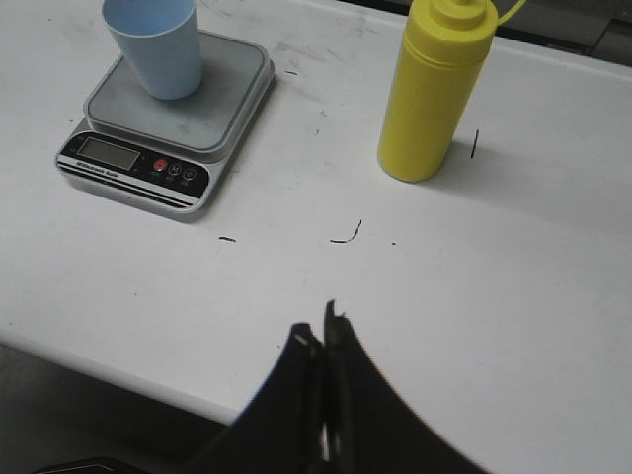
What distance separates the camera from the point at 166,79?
430 millimetres

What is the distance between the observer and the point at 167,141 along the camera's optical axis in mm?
440

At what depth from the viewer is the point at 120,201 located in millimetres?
446

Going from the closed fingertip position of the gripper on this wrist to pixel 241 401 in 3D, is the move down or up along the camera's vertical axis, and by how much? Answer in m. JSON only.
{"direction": "down", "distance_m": 0.100}

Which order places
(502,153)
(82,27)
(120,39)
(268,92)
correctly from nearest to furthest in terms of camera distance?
(120,39) < (502,153) < (268,92) < (82,27)

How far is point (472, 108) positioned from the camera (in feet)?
1.691

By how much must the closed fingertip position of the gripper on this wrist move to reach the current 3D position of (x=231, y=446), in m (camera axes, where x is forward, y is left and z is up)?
(-0.049, 0.014, 0.002)

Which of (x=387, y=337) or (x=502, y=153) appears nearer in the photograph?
(x=387, y=337)

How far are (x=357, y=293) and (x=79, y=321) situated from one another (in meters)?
0.227

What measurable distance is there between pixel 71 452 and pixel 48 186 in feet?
2.330

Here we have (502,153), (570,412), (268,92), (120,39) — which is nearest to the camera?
(570,412)

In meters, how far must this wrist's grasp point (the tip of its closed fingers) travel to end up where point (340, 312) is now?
0.290

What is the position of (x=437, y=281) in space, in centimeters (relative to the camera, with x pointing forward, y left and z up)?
(41.7, -10.7, -4.8)

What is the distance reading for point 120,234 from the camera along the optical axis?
433 millimetres

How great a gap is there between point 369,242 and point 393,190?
0.203 feet

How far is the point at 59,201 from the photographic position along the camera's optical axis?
0.448 m

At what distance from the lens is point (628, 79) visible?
539mm

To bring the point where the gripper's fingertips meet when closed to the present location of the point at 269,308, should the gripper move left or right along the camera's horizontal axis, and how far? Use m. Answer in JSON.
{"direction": "left", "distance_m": 0.039}

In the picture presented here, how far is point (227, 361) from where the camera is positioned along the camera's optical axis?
0.380m

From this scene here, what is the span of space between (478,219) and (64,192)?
1.256ft

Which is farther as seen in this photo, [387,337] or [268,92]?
[268,92]

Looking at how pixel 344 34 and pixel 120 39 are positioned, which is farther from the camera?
pixel 344 34

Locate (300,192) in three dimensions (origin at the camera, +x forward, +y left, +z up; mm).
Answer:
(459, 12, 32)

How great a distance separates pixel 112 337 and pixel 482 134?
1.290 feet

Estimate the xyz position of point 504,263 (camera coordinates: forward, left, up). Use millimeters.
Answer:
(427, -167, -33)

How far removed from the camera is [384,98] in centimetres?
52.0

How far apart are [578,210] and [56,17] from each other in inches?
23.70
